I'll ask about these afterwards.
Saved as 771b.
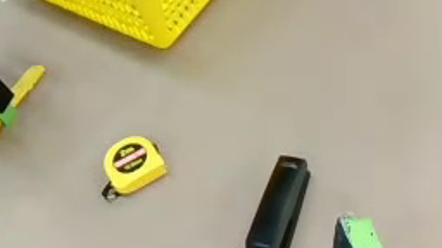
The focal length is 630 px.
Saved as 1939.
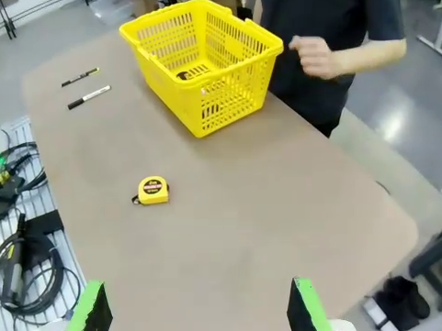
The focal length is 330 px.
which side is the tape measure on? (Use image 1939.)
Left.
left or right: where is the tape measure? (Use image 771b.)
Left.
